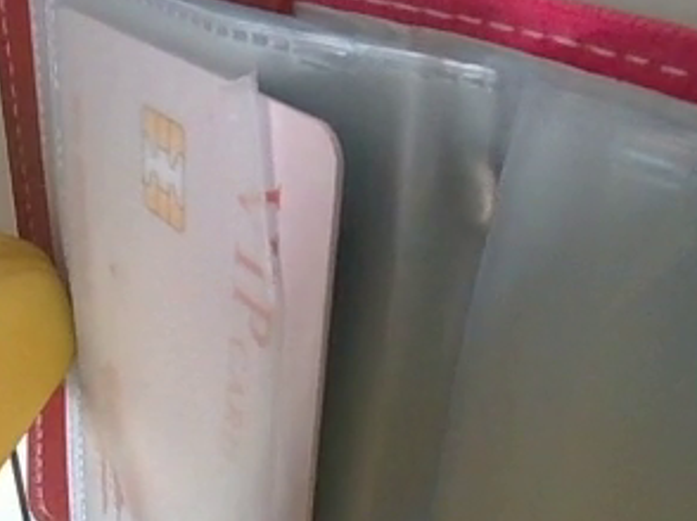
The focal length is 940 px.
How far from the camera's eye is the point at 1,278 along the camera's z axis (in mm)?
115

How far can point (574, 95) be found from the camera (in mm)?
67

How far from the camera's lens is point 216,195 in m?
0.087

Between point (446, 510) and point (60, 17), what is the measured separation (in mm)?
71

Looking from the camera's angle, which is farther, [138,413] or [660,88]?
[138,413]

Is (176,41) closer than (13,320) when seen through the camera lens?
Yes

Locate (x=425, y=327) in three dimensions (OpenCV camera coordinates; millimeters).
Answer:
(6, 6, 80)

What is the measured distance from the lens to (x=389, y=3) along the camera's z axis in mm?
77

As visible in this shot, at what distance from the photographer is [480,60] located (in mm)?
72

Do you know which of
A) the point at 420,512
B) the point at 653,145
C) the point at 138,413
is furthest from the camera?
the point at 138,413

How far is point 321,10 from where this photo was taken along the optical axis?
82 mm

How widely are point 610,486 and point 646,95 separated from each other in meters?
0.029

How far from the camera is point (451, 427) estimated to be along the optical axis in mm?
80

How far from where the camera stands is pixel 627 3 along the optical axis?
0.070 m

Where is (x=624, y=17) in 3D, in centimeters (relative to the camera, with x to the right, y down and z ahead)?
(1.9, -1.7, 6.7)

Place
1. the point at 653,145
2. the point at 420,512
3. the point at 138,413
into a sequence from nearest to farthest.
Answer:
the point at 653,145 → the point at 420,512 → the point at 138,413

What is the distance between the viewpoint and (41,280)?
0.395 feet

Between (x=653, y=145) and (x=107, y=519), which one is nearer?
(x=653, y=145)

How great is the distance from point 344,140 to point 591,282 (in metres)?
0.024

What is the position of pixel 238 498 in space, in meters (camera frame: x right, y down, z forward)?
(-0.012, 0.025, 0.096)

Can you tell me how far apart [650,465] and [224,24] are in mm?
53

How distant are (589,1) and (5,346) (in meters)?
0.081

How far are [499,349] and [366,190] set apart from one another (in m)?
0.017
